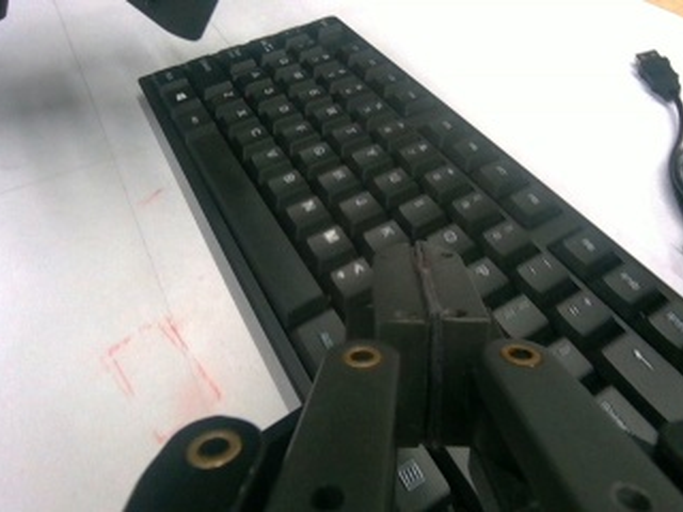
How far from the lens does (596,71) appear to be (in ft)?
0.91

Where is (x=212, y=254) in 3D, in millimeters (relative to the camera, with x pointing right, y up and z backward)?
(-54, 0, -200)

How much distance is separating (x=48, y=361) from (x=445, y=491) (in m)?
0.14

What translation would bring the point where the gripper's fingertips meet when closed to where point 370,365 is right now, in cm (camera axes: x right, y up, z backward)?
(-1.2, -1.0, 4.3)

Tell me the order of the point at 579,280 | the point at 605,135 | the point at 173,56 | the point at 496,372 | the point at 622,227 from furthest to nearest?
the point at 173,56, the point at 605,135, the point at 622,227, the point at 579,280, the point at 496,372

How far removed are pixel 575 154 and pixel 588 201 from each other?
0.03m

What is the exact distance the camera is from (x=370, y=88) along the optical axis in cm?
23.6

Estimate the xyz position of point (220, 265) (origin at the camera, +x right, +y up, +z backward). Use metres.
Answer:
(-0.050, -0.004, -0.196)

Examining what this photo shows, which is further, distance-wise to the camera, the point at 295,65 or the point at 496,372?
the point at 295,65

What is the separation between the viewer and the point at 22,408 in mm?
163

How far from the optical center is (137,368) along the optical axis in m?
0.17

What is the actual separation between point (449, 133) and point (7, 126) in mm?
238

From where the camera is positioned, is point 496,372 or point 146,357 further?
point 146,357

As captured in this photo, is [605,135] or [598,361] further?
[605,135]

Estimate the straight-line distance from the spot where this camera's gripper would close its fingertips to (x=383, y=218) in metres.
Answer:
0.07

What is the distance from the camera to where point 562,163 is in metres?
0.23

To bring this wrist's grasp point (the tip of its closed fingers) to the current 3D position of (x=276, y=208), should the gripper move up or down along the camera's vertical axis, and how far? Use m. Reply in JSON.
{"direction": "up", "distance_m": 0.026}

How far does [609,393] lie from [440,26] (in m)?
0.28

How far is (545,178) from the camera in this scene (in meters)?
0.22

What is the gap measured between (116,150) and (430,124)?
0.529 feet

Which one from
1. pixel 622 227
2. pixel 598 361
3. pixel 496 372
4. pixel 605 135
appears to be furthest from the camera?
pixel 605 135

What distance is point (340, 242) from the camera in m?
0.17

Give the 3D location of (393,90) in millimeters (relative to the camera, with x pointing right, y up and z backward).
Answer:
(27, 85, -236)

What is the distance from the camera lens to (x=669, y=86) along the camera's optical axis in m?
0.25

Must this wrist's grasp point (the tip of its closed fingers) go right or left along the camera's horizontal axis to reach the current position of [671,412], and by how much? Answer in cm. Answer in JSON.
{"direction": "right", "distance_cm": 7.7}

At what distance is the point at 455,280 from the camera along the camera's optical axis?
0.290 feet
